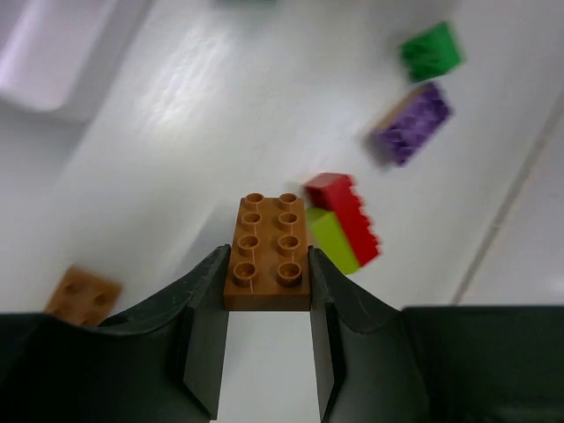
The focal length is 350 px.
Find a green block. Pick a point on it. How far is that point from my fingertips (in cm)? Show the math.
Where the fingertips would meet: at (269, 254), depth: about 14.9 cm
Green block: at (323, 225), depth: about 21.8 cm
Forward = object depth - fingertip depth = 21.8 - 14.9 = 6.9 cm
Right of the fingertips: about 3.1 cm
Down from the fingertips: about -1.0 cm
Total distance = sqrt(forward^2 + right^2 + down^2) = sqrt(6.9^2 + 3.1^2 + (-1.0)^2) = 7.6 cm
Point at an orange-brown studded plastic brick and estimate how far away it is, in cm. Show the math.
Location: (269, 272)
Opposite edges: (231, 252), (307, 252)
Size in pixels = 307 - 231 = 76 px
Real size: about 3.0 cm
Depth = focal length * real size / size in pixels = 350 * 3.0 / 76 = 13.8 cm
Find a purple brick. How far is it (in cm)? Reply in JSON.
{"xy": [426, 112], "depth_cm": 24.9}
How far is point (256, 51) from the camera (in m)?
0.22
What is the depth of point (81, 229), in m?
0.20
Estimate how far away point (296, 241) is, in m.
0.14
